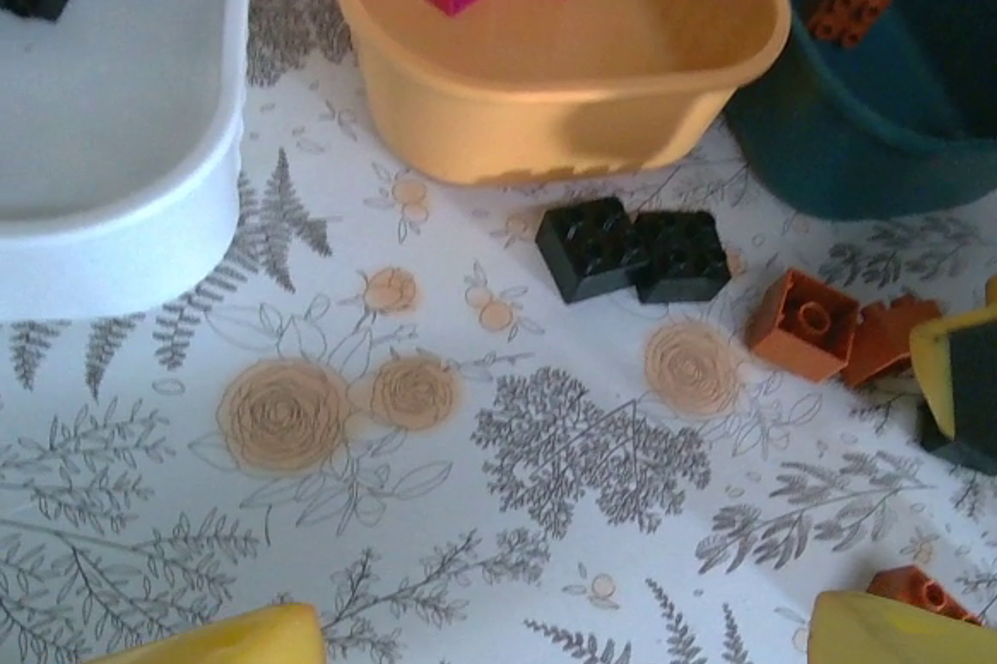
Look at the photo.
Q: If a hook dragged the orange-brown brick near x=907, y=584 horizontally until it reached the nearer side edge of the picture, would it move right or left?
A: right
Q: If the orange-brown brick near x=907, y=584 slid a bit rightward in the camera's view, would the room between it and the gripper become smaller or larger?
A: larger
